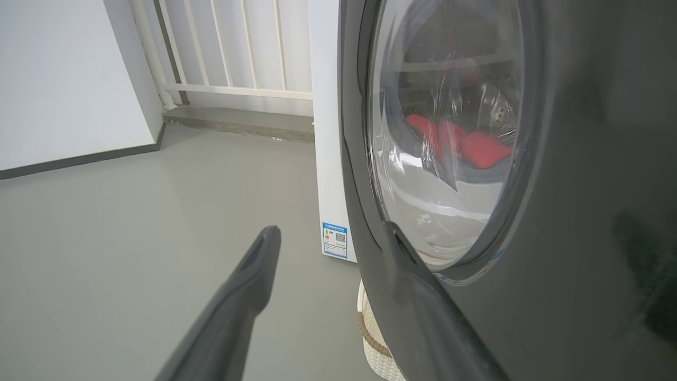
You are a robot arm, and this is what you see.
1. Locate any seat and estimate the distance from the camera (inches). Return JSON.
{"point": null, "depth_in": null}
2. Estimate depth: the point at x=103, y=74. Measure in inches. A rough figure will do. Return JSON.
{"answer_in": 41}
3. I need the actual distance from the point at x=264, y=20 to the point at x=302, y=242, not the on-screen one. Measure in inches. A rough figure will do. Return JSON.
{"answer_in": 37}
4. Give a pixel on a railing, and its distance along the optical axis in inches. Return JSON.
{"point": [250, 92], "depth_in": 50}
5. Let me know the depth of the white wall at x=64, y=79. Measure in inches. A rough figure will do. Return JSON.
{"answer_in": 39}
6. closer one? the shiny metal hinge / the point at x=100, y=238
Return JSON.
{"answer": null}
